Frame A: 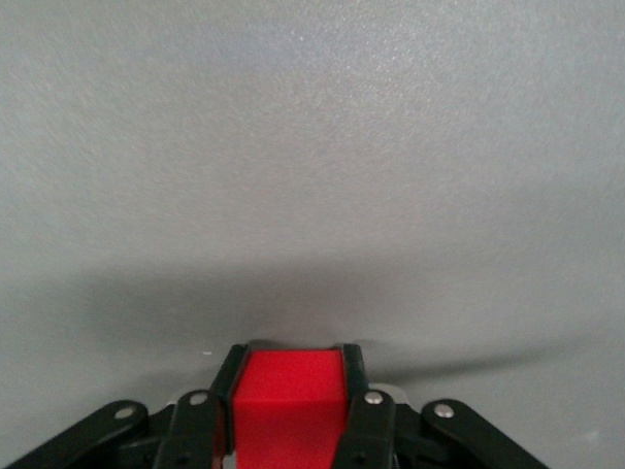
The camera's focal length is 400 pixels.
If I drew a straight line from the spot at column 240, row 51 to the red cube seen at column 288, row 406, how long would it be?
0.122 m.
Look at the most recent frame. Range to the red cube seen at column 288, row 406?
0.119 m.
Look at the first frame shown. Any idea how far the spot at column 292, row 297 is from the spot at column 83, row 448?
0.081 m.
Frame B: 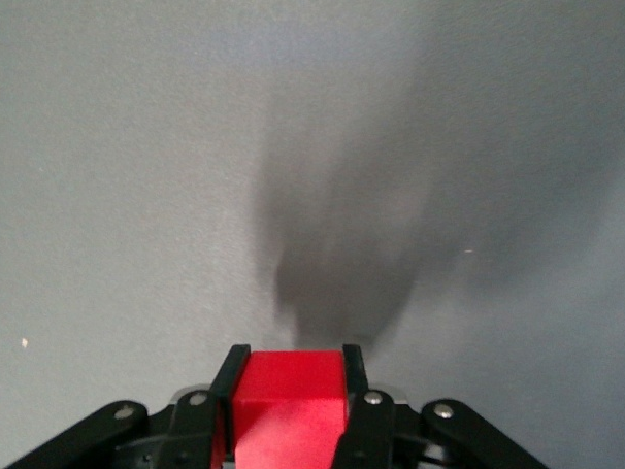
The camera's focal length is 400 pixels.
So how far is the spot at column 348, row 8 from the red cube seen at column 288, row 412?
0.141 m.
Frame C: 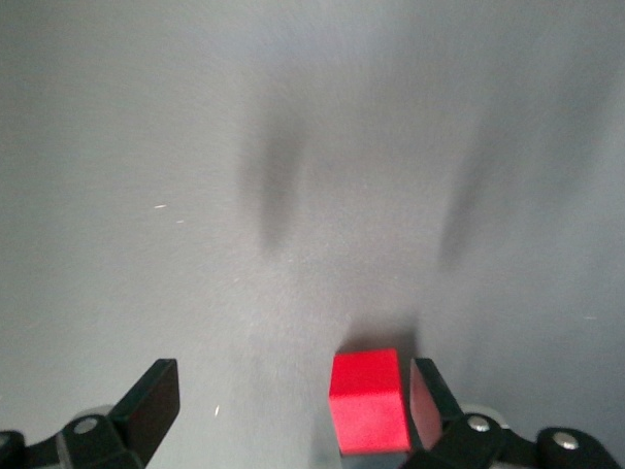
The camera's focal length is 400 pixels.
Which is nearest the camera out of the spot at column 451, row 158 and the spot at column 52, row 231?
The spot at column 451, row 158.
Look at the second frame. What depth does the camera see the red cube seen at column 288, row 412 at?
0.118 m.
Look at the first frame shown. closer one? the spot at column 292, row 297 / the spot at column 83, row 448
The spot at column 83, row 448.
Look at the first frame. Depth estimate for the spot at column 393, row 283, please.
0.154 m.
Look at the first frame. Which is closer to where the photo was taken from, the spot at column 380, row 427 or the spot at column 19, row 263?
The spot at column 380, row 427.
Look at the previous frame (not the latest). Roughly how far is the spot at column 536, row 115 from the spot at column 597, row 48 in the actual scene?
0.030 m.
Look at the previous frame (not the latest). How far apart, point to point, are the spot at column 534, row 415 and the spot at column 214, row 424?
0.159 m.
